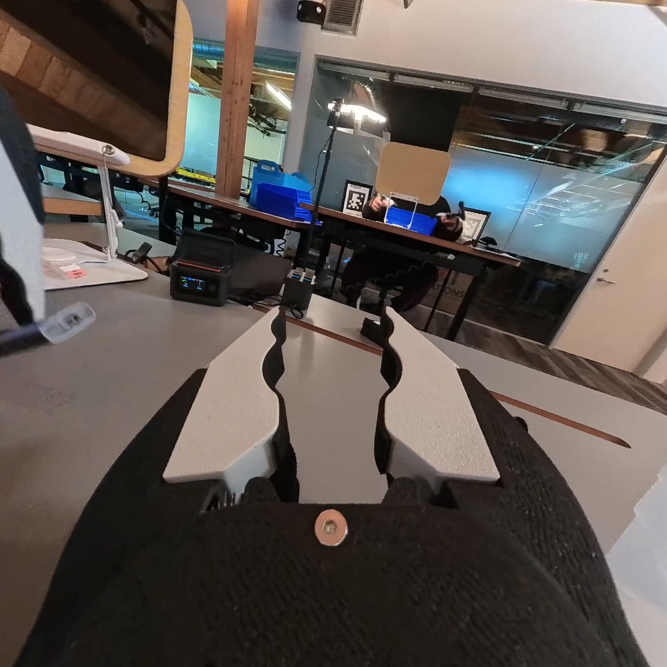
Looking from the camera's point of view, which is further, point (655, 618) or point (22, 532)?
point (655, 618)

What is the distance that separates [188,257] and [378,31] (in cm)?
407.7

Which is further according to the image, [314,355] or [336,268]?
[336,268]

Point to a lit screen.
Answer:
[193,283]

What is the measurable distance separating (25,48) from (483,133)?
3891 millimetres

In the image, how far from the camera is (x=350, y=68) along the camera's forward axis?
3.239 m

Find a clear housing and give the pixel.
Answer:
[66, 323]

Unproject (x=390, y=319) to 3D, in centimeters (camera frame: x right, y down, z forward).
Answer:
(2.5, -0.6, 12.0)

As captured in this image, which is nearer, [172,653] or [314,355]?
[172,653]

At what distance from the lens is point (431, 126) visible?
49.58 inches

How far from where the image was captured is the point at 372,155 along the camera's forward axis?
3.438m

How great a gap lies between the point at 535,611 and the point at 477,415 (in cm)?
4.1

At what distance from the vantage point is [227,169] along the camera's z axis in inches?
102.43

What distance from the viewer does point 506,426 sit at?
7.3 centimetres

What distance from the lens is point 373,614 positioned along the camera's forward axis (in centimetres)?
4.1

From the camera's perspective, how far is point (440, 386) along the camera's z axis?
8.6 centimetres

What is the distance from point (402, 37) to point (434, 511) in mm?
4318

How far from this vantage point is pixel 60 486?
5.94 inches

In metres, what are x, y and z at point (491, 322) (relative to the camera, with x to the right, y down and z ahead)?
(2.047, -0.142, 3.620)
